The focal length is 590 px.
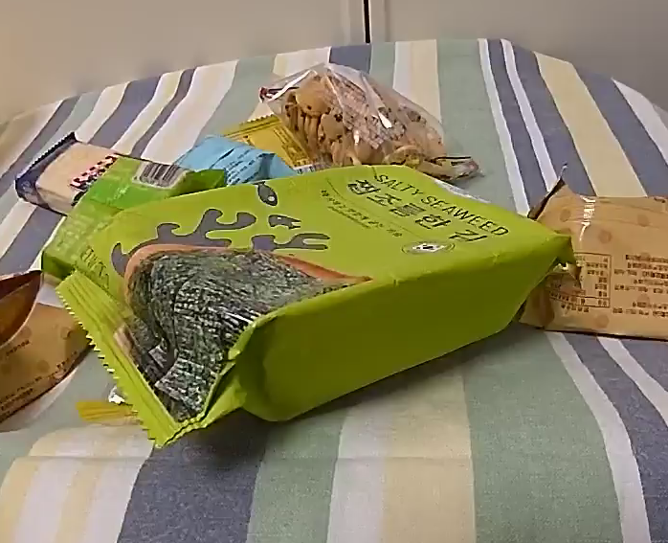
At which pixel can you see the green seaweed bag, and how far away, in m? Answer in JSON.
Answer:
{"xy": [311, 300], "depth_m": 0.128}

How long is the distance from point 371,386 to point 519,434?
46mm

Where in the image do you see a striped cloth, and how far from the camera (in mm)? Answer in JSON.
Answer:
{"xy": [532, 530], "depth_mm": 112}

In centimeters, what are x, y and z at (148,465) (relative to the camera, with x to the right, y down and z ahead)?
(-4.8, 4.6, 13.8)

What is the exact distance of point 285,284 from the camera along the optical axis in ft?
0.46

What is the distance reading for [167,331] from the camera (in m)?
0.14

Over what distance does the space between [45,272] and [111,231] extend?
0.10m

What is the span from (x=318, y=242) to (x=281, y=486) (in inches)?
2.77

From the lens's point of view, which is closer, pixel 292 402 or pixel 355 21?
pixel 292 402

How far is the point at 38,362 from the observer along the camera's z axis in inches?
8.55

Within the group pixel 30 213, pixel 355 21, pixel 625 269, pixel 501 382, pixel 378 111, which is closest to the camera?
pixel 501 382

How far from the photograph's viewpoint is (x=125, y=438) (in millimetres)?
150

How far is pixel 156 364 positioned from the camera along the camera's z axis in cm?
13.5

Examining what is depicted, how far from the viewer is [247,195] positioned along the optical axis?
193mm

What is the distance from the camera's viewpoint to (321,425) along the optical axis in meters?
0.14

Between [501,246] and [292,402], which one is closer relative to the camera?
[292,402]

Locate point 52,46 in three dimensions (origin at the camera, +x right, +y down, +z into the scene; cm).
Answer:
(-24.2, -20.6, 44.6)

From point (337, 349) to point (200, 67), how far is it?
390 mm

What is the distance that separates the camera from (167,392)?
127 mm
